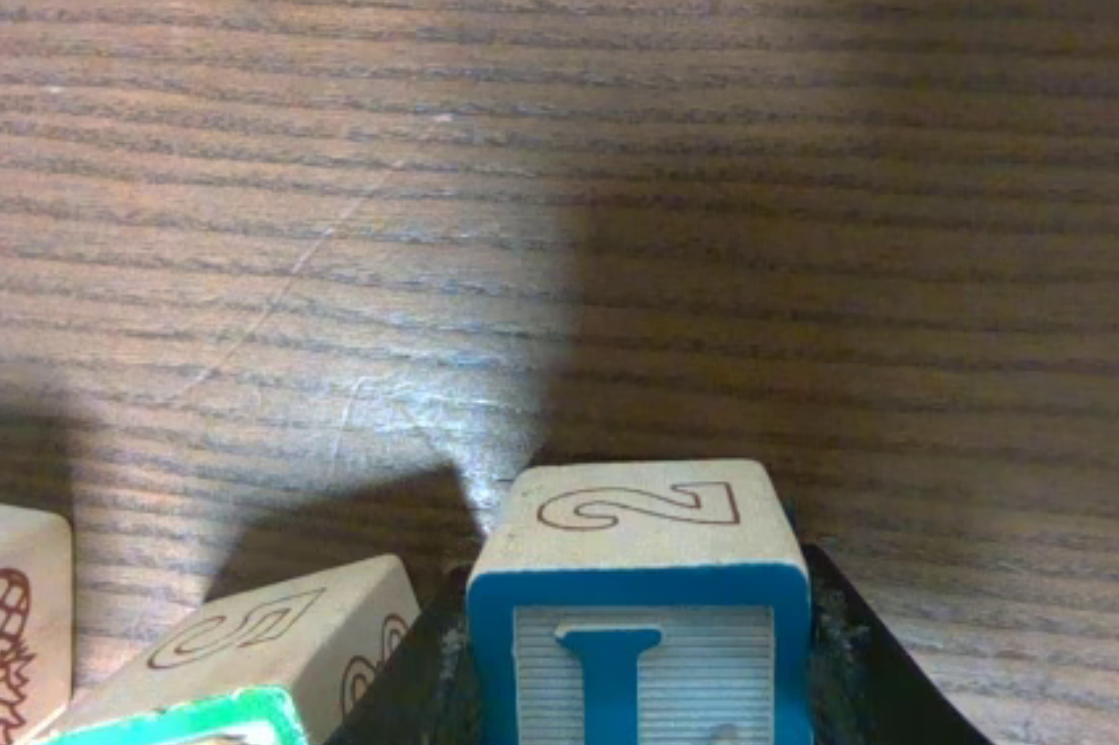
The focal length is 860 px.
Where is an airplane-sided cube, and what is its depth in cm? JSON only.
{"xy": [641, 609], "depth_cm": 7.5}
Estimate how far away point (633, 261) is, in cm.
10.1
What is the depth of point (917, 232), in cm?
9.7
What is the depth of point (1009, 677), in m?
0.10
